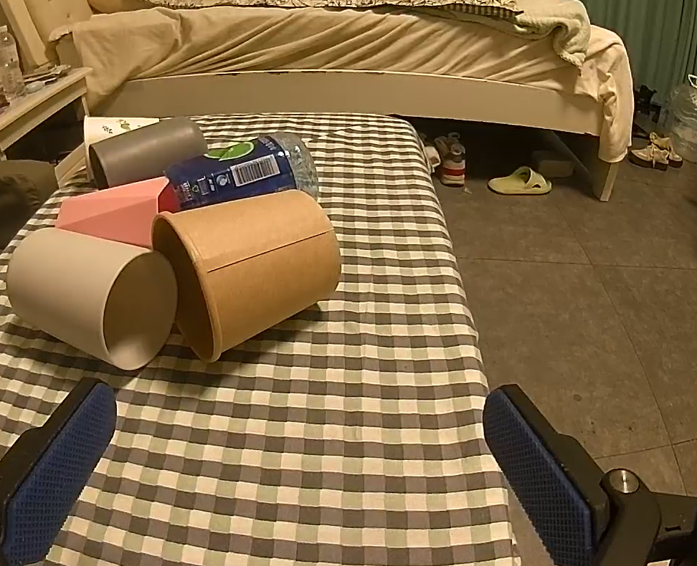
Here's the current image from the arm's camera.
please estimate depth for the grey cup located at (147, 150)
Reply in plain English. The grey cup located at (147, 150) lies at roughly 34.0 cm from the camera.
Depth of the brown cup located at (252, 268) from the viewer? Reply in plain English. Seen from the camera, the brown cup located at (252, 268) lies at a depth of 21.3 cm.
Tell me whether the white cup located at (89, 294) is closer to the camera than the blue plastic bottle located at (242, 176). Yes.
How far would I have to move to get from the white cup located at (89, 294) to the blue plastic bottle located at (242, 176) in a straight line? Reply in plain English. The actual distance between the white cup located at (89, 294) and the blue plastic bottle located at (242, 176) is close to 14.3 cm.
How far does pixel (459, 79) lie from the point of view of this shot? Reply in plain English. The estimated depth of pixel (459, 79) from the camera is 116.5 cm.
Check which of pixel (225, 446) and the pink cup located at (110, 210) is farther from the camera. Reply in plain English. Depth comparison of pixel (225, 446) and the pink cup located at (110, 210): the farther is the pink cup located at (110, 210).
